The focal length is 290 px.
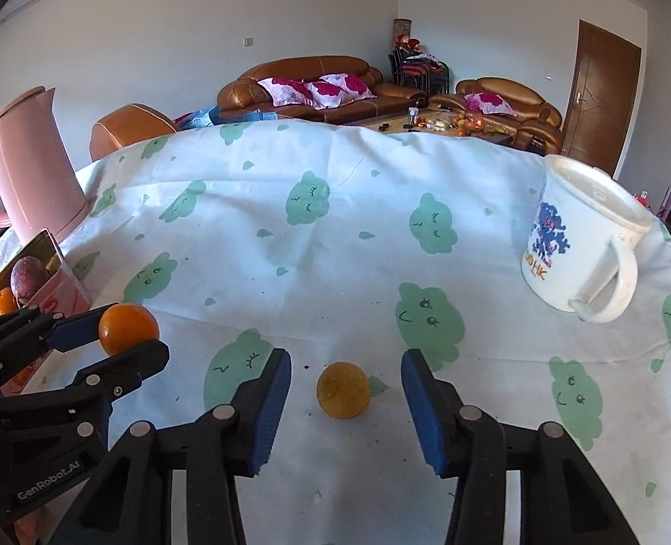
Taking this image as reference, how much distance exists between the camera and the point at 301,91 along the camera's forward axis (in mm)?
2057

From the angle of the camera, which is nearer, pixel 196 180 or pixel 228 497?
pixel 228 497

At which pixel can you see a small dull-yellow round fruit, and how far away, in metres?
(343,398), 0.123 metres

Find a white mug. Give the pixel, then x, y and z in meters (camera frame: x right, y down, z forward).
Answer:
[579,247], at (0.158, -0.018, 0.141)

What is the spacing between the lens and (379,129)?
149.7 cm

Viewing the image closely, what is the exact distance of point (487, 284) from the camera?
0.198 meters

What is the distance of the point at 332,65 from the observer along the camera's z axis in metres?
2.546

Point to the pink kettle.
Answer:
[26, 166]

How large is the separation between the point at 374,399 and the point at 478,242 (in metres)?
0.170

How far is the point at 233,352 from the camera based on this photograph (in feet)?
0.529

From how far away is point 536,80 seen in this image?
2.391 metres

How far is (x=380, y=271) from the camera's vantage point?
209mm

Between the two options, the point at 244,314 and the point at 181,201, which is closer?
the point at 244,314

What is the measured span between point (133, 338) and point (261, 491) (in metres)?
0.096

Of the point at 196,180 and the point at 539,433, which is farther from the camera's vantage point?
the point at 196,180

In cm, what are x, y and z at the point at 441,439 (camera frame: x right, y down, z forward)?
(2.7, 4.3, 6.3)

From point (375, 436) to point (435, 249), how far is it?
0.157 metres

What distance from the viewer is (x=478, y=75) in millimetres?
2878

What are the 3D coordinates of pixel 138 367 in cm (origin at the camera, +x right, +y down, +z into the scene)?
(-9.1, 4.3, 10.8)

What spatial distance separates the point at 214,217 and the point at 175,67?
99.21 inches
